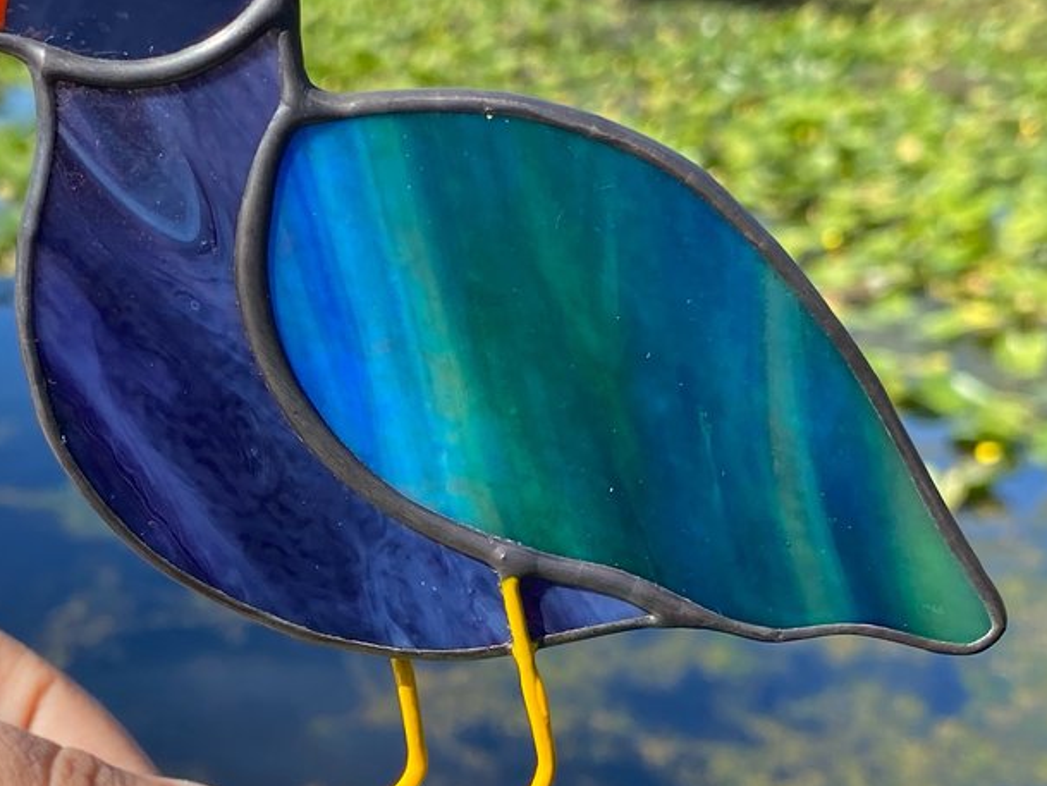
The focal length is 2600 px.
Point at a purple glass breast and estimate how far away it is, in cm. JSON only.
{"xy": [208, 389], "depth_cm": 33.5}
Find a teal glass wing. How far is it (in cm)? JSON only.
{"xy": [600, 370], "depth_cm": 32.2}
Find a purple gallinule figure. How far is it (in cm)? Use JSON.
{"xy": [370, 358], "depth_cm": 32.6}
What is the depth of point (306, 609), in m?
0.345
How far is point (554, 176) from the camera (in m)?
0.315
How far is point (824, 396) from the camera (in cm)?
32.3
